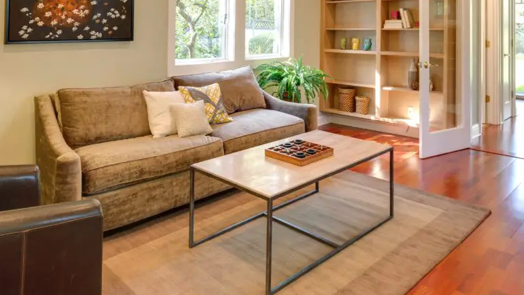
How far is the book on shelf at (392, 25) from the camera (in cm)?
525.4
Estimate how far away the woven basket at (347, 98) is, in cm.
593.4
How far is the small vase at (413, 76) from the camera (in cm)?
516.8
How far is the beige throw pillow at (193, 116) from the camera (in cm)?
342.6
